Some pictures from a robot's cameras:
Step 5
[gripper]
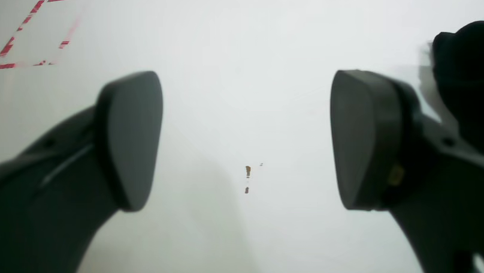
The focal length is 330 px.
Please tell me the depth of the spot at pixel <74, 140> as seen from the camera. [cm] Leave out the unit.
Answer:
7.9
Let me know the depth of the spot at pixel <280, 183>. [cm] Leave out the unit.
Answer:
24.3
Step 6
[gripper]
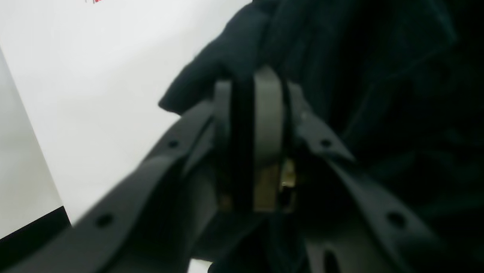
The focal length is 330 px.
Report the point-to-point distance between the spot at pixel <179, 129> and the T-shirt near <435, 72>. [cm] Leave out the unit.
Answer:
13.1
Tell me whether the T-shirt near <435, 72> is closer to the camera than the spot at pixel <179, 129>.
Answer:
no
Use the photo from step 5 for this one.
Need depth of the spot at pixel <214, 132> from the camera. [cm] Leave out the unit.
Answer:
28.3
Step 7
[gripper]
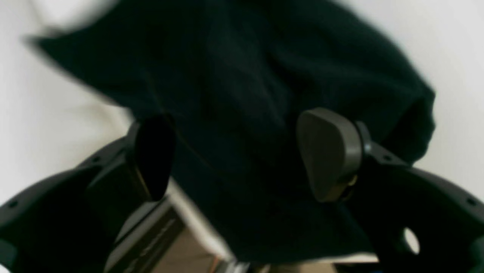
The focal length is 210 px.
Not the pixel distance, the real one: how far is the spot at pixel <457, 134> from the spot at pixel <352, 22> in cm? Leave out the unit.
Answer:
9.8
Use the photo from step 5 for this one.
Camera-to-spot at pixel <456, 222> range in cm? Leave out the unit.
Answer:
6.9
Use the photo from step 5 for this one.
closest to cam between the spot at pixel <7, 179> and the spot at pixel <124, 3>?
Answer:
spot at pixel <7, 179>
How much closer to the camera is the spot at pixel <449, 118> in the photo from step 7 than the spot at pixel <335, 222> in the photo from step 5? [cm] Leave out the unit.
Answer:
9.2
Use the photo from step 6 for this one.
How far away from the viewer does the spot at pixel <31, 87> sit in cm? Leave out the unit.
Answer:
37.2
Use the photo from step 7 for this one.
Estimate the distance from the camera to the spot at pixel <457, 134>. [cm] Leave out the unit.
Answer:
12.9
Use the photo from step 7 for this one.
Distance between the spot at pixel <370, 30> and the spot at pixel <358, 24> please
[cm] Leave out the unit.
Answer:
0.8
